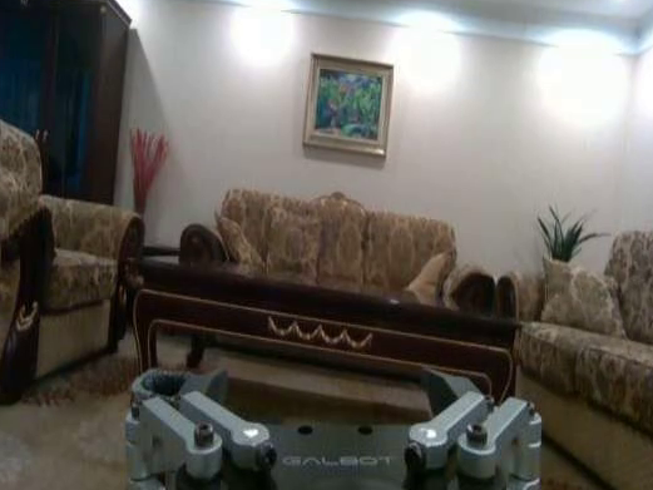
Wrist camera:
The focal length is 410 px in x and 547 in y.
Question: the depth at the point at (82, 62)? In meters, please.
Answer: 3.46

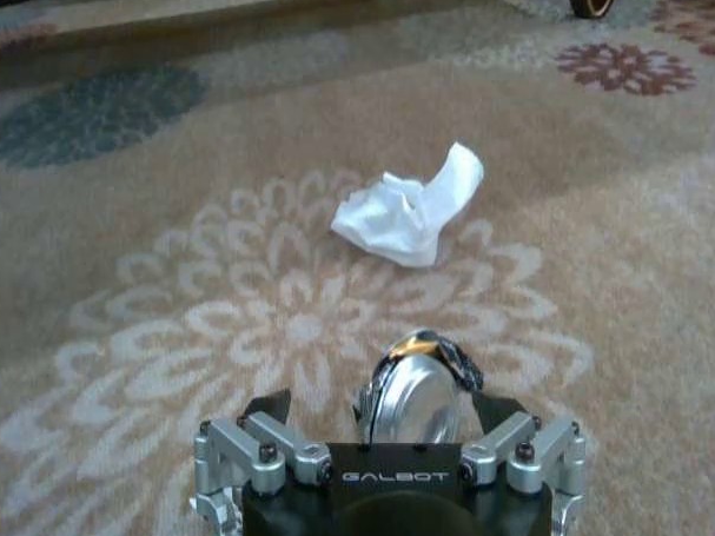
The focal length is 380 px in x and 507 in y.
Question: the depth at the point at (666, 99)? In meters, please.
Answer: 0.56

